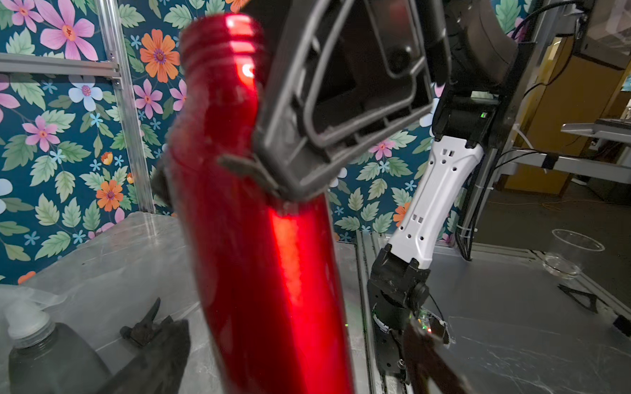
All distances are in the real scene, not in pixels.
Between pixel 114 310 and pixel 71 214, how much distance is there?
0.326 metres

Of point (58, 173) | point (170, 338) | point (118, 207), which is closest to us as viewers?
point (170, 338)

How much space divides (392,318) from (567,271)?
0.609 metres

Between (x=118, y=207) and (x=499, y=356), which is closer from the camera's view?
(x=499, y=356)

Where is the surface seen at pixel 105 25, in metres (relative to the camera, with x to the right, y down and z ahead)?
(-0.537, -0.412, 0.569)

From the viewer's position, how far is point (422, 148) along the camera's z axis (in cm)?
67.9

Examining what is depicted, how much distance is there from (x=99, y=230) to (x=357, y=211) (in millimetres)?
768

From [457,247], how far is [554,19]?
549 millimetres

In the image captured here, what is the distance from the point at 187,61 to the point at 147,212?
0.899 meters

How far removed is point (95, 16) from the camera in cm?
55.2

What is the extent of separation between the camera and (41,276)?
0.475m

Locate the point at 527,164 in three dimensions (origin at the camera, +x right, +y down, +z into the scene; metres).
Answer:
(0.534, -0.078, 0.642)

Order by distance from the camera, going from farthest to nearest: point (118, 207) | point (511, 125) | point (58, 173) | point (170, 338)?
point (118, 207)
point (58, 173)
point (511, 125)
point (170, 338)

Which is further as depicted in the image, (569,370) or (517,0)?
(517,0)

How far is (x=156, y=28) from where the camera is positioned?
58.5 centimetres

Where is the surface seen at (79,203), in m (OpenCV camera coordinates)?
(-0.630, 0.016, 0.586)

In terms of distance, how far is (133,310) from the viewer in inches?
17.19

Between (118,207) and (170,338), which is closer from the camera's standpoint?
(170,338)

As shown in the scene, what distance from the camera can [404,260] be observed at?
390 mm

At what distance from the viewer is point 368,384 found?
0.384m

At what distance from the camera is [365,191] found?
721 millimetres

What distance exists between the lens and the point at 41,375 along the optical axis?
0.227m

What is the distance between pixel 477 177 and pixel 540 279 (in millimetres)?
313
